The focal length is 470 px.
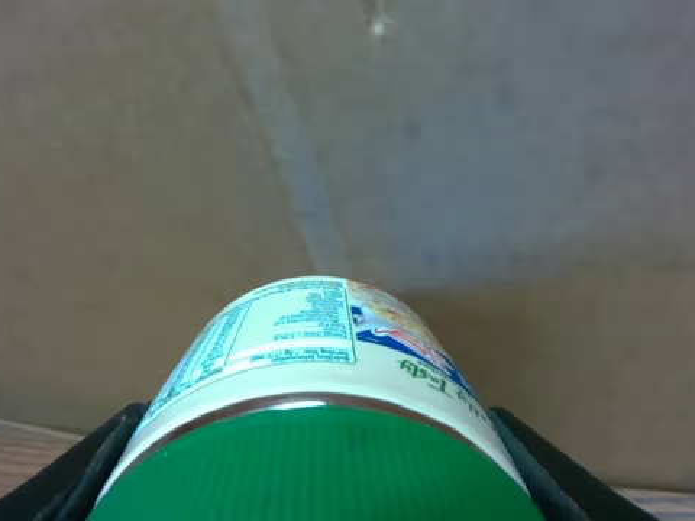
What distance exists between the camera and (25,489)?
0.06 m

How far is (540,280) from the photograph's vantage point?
166 mm

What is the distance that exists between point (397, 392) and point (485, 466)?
0.049ft

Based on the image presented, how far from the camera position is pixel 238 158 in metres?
0.16

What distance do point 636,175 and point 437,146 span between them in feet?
0.18

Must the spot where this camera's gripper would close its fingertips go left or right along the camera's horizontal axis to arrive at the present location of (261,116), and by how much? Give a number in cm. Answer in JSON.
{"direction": "left", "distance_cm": 2.3}

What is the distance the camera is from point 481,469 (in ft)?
0.20

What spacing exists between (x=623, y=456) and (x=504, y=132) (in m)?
0.17

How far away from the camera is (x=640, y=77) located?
0.12 metres

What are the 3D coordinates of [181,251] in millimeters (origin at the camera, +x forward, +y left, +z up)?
(197, 71, 4)

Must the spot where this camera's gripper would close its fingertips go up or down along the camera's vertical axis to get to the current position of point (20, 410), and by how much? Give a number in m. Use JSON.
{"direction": "down", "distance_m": 0.079}

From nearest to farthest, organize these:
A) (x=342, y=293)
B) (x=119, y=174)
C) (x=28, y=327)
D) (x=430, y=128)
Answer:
(x=342, y=293) → (x=430, y=128) → (x=119, y=174) → (x=28, y=327)

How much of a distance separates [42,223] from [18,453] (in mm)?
245

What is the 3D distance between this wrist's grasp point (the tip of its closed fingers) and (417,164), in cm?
8.8

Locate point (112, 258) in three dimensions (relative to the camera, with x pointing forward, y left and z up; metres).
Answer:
(0.210, 0.108, 0.001)

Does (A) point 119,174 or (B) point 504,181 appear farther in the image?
(A) point 119,174

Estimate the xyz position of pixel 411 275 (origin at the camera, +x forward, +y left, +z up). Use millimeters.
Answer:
(177, -24, -6)

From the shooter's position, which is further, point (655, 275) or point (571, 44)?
point (655, 275)

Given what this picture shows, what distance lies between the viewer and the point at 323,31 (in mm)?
129

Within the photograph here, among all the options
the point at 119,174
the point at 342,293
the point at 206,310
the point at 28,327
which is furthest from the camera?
the point at 28,327

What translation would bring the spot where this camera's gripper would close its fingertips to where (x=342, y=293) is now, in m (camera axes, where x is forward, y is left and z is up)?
(0.003, -0.004, 0.028)

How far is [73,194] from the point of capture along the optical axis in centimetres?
19.1

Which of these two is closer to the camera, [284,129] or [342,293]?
[342,293]

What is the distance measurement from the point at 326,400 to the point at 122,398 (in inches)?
10.82

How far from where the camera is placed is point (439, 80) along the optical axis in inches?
5.18

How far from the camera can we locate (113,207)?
0.623 feet

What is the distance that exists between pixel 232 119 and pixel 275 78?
0.02 m
